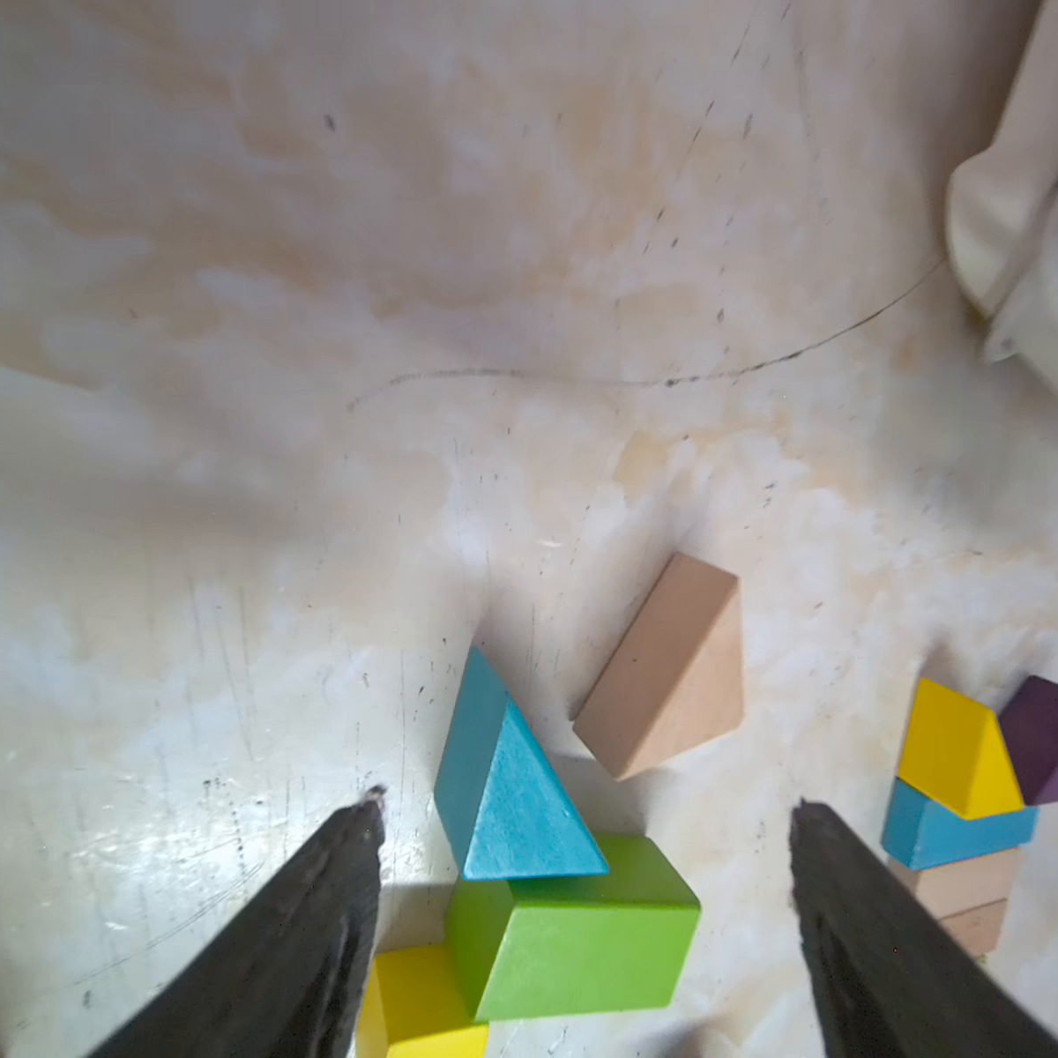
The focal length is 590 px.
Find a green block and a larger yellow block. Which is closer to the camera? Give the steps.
Green block: pixel (559, 945), depth: about 14.4 cm
Larger yellow block: pixel (952, 765), depth: about 22.7 cm
Depths: 14.4 < 22.7
Closer to the camera: green block
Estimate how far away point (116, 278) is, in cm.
11.1
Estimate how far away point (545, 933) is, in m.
0.141
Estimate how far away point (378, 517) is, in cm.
13.9
